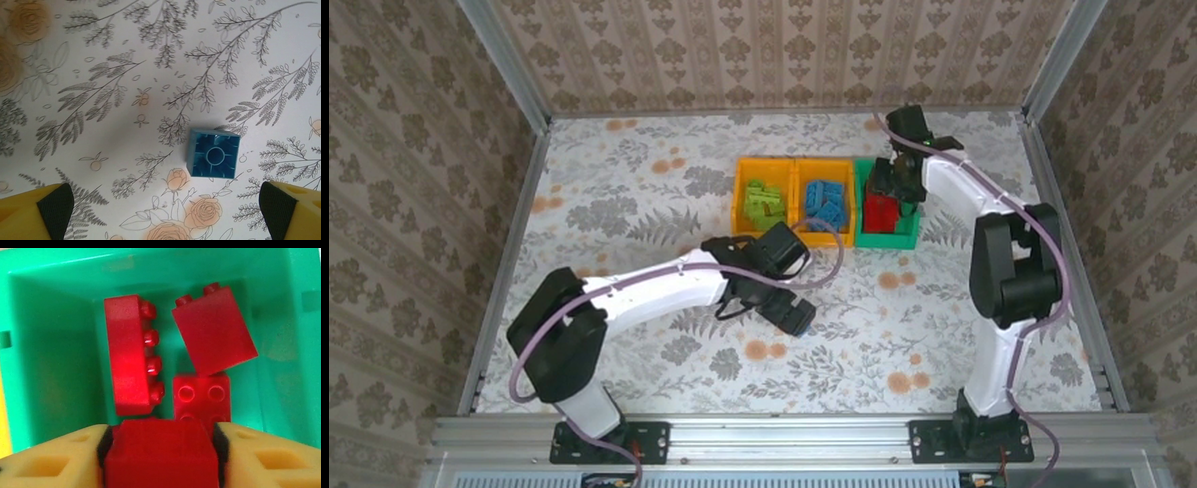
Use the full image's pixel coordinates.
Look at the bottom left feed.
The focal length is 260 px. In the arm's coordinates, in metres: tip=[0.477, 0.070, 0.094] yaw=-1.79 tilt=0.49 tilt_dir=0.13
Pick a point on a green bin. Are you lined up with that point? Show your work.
Green bin: pixel (43, 343)
Spot straight below the gripper: (163, 435)
Error right in the picture ≈ -0.056 m
Error up in the picture ≈ 0.034 m
Picture right, in the arm's axes = (cos(yaw), sin(yaw)) = (cos(-1.79), sin(-1.79)) = (-0.217, -0.976)
Picture up, in the arm's axes = (-sin(yaw), cos(yaw)) = (0.976, -0.217)
Move = error right · picture right + error up · picture up = -0.056 · (-0.217, -0.976) + 0.034 · (0.976, -0.217) = (0.045, 0.047) m
New position = tip + move = (0.477, 0.070) + (0.045, 0.047) = (0.522, 0.117) m
Distance to move = √(0.045² + 0.047²) = 0.065 m
Lined up (within 0.02 m)? 0.065 ≥ 0.02, so no
